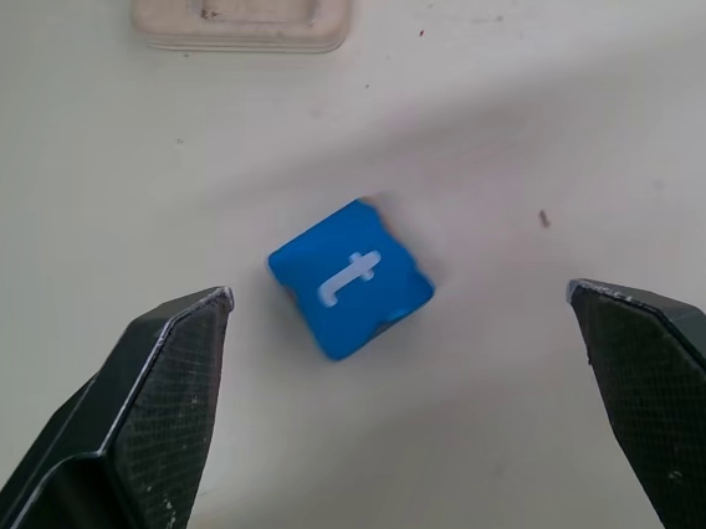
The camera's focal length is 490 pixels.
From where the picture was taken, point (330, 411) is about 119 millimetres away.
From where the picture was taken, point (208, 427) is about 86 millimetres away.
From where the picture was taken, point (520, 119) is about 139 millimetres away.
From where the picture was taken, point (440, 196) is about 134 millimetres away.
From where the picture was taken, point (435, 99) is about 141 millimetres away.
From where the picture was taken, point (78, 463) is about 56 millimetres away.
